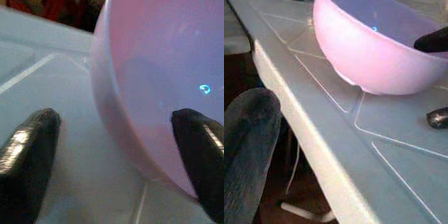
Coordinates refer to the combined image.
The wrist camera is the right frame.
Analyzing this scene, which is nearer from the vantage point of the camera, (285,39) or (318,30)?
(318,30)

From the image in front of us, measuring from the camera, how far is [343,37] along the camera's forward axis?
205 mm

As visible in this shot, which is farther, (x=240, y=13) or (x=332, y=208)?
(x=240, y=13)

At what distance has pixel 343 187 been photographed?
0.612ft

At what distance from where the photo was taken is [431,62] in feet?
0.639

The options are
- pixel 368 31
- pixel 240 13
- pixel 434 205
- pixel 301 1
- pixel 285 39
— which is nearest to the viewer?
pixel 434 205

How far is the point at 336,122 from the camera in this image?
228mm

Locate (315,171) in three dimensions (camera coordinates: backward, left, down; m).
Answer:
(-0.227, 0.016, 0.046)

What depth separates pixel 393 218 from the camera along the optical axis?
0.523 feet

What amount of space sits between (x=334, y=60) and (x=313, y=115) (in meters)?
0.048

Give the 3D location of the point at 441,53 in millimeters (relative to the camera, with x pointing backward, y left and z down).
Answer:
(-250, -96, -53)

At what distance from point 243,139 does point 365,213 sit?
11.5 cm

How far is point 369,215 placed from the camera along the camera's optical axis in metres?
0.164

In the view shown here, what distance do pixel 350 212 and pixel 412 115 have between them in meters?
0.101

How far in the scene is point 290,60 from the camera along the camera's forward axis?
1.041 ft

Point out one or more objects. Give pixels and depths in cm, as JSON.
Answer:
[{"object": "bowl", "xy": [371, 41], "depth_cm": 19.2}]

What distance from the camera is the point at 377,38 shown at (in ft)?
0.614

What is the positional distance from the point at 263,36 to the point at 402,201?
0.953ft
